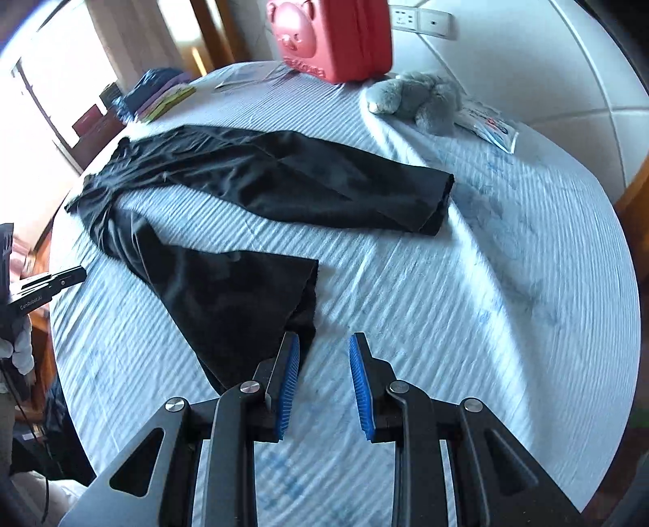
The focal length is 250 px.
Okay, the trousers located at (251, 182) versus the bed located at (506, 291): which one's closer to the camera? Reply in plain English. That would be the bed.
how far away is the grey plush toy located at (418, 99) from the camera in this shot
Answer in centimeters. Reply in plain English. Roughly 27.2 cm from the viewpoint.
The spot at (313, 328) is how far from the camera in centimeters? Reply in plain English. About 19.5 cm from the camera.
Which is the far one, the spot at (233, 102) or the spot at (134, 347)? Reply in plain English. The spot at (233, 102) sits farther back.
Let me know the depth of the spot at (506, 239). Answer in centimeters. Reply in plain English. About 20.4 cm.
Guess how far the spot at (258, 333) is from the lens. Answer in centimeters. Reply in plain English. I'd estimate 19.3 cm.
